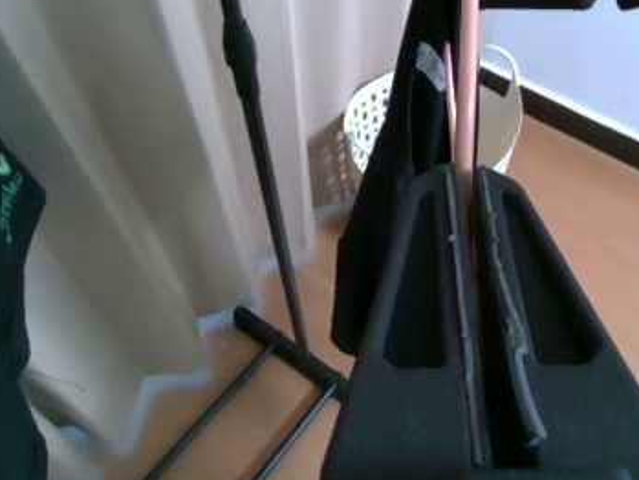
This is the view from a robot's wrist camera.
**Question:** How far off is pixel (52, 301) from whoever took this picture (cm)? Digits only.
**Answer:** 100.4

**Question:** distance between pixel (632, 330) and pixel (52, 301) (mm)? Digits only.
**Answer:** 1197

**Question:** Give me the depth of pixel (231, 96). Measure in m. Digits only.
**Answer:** 1.076

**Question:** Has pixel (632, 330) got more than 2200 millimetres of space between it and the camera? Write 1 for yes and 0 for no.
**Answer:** 0

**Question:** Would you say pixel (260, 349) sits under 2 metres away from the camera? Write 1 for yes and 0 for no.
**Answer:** 1

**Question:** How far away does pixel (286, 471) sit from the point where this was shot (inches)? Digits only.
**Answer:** 48.3

